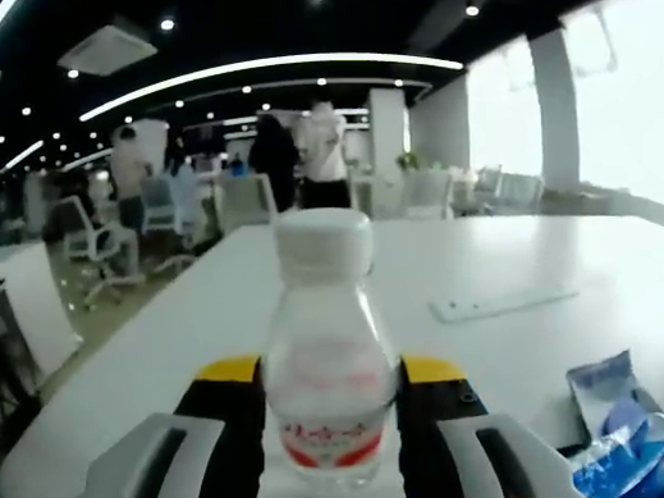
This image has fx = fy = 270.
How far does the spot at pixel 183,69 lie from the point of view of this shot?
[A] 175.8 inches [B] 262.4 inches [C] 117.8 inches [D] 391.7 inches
C
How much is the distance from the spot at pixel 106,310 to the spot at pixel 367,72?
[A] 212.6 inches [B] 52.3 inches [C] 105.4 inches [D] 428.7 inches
A
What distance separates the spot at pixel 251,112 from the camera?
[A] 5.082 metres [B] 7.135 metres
A
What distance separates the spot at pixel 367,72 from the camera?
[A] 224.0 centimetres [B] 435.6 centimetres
B
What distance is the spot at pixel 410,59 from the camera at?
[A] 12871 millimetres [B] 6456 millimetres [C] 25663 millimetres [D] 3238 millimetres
D
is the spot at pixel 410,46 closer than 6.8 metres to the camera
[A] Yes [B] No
A
